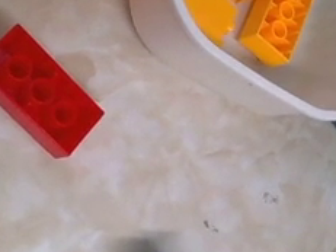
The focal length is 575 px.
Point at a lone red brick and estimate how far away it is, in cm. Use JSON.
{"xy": [35, 89], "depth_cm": 28.7}
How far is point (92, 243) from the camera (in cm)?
31.6
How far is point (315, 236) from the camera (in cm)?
40.6
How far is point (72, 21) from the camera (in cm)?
32.3
